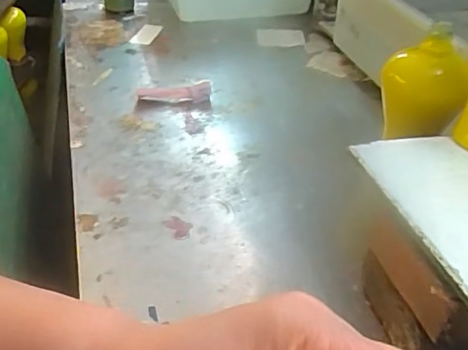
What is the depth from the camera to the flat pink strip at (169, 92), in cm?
90.2
